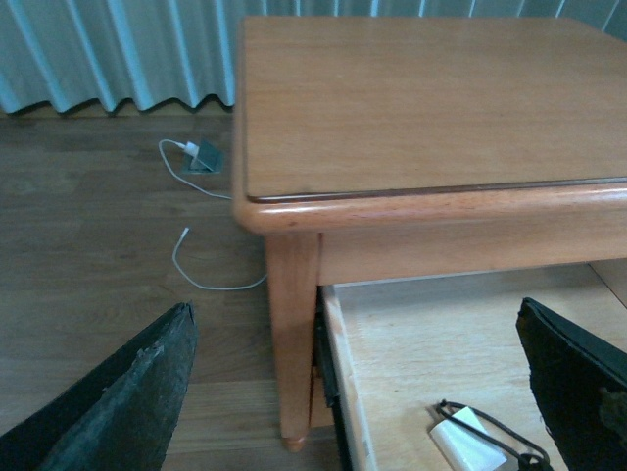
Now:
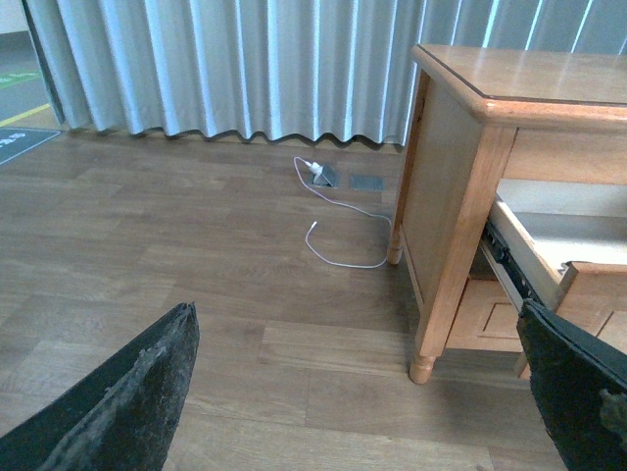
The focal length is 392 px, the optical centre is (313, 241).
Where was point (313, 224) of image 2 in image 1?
[185, 231]
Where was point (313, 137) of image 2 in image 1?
[192, 103]
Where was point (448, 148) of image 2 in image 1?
hidden
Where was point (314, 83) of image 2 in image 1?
[180, 39]
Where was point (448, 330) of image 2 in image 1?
[307, 416]
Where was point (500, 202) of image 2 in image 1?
[329, 303]
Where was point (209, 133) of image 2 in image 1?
[60, 108]
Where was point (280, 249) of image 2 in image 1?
[141, 274]
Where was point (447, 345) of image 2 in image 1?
[311, 426]
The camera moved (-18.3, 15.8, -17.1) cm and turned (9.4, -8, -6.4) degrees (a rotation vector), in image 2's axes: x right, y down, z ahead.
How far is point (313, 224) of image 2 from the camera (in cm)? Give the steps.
In image 1: (185, 231)
Lens distortion: small
Corrected for the turn = (185, 231) rotated by (-9.4, 8, 6.4) degrees = (241, 284)
Shift in x = 241 - 313 = -72 px
Pixels from centre = 241 - 313 = -72 px
Depth = (focal length * move right - pixels from centre * move ahead) / shift = (392 * (-18.3) - (-72) * (-17.1)) / (-72) = (-7173.6 - 1231.2) / (-72) = -8404.8 / (-72) = 116.7 cm
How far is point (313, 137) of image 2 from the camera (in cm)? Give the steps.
In image 1: (192, 103)
Lens distortion: small
Corrected for the turn = (192, 103) rotated by (-9.4, 8, 6.4) degrees = (265, 166)
Shift in x = 265 - 313 = -48 px
Pixels from centre = 265 - 313 = -48 px
Depth = (focal length * move right - pixels from centre * move ahead) / shift = (392 * (-18.3) - (-48) * (-17.1)) / (-48) = (-7173.6 - 820.8) / (-48) = -7994.4 / (-48) = 166.5 cm
